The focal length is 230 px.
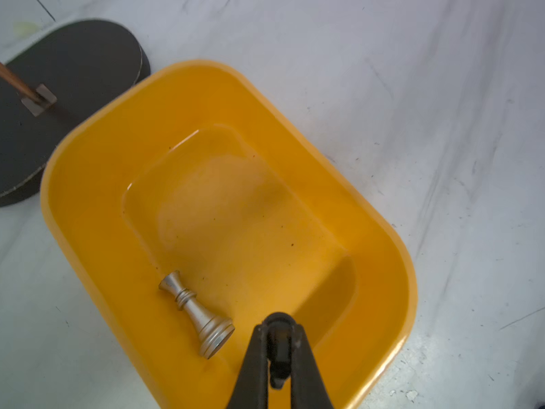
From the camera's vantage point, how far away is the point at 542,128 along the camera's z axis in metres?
0.238

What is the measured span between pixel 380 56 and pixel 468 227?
0.189 m

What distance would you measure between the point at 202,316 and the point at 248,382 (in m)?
0.117

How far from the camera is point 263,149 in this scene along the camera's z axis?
0.704 feet

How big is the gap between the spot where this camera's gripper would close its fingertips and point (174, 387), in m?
0.087

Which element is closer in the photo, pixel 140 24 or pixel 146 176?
pixel 146 176

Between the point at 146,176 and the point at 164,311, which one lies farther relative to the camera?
the point at 146,176

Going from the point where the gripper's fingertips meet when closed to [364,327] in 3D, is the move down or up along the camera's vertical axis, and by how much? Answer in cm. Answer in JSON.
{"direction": "down", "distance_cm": 3.2}

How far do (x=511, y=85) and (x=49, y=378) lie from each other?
0.503 m

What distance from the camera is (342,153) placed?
22.6 centimetres

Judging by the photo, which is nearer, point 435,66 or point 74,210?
point 74,210

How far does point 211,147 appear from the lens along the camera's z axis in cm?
22.0

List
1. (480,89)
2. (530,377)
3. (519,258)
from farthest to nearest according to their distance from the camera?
(480,89), (519,258), (530,377)

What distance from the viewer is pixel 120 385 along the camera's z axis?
176 mm

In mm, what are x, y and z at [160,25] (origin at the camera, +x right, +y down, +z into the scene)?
(-126, -188, 258)

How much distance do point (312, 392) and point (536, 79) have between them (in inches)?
15.02

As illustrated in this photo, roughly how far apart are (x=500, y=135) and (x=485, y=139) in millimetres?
18

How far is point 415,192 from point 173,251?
226 mm

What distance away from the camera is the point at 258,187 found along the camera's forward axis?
211mm

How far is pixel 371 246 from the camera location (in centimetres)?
16.1

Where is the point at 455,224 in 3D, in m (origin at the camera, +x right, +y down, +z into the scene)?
(0.169, 0.017, 0.212)

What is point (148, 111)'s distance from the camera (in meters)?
0.182

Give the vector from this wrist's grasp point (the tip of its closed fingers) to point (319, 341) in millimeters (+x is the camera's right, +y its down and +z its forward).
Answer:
(37, 51, 87)

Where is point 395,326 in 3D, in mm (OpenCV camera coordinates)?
(75, 70, 141)

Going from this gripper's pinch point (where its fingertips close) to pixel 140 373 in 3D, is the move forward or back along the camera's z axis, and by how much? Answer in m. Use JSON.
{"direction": "forward", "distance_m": 0.030}

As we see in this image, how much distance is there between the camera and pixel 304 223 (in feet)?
0.673

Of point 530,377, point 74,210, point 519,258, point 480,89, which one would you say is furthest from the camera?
point 480,89
